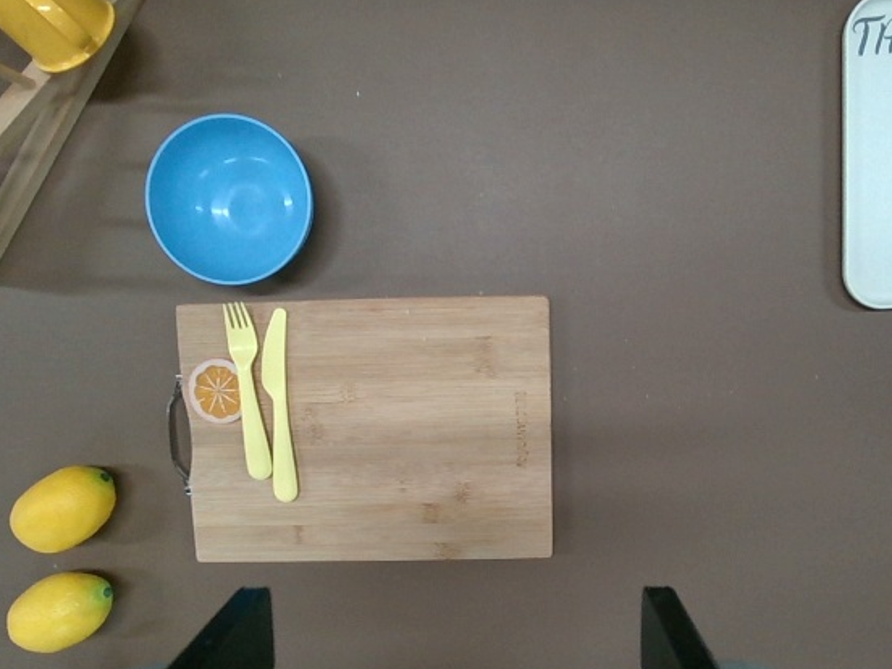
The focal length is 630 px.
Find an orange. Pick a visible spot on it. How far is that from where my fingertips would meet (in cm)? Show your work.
Where the fingertips would meet: at (458, 600), depth ≈ 16.4 cm
Orange: at (214, 398), depth ≈ 55.8 cm
Forward = object depth - fingertip depth = 55.8 - 16.4 = 39.4 cm
Right of the fingertips ≈ -24.4 cm
Down from the fingertips ≈ -3.2 cm
Distance = √(forward² + right² + down²) = √(39.4² + (-24.4)² + (-3.2)²) = 46.5 cm
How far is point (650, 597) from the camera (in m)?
0.139
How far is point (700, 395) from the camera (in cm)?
56.9
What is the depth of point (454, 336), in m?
0.552
